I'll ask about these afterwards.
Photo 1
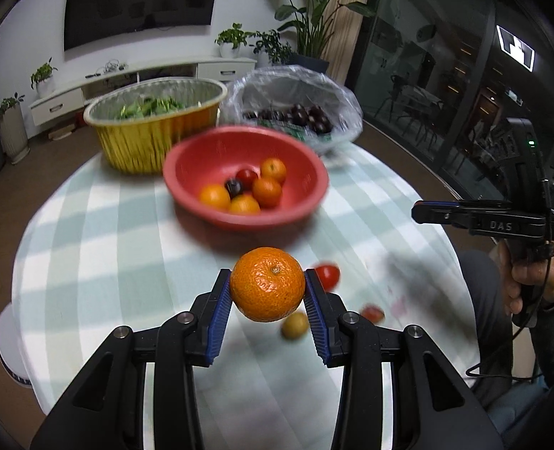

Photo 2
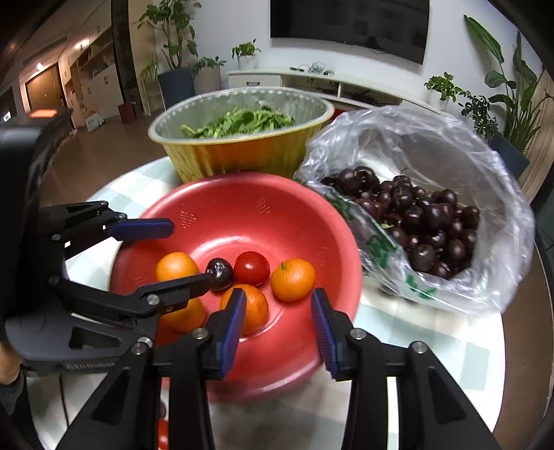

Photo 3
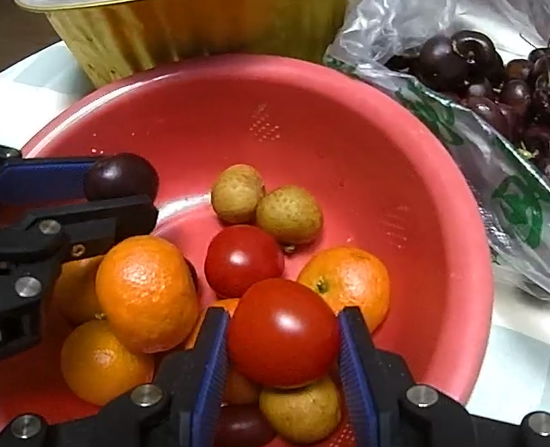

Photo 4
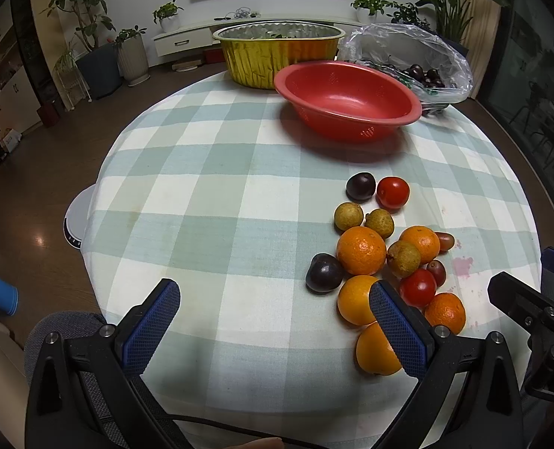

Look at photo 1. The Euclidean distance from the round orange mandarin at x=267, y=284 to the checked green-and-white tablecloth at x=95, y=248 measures 8.8 inches.
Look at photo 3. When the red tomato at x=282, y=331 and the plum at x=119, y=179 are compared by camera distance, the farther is the plum.
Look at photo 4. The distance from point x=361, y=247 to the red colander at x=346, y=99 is 11.0 inches.
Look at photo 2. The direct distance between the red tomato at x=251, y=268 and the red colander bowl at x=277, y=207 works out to 2.6 inches.
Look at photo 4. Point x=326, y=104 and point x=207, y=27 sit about 71.0 inches from each other.
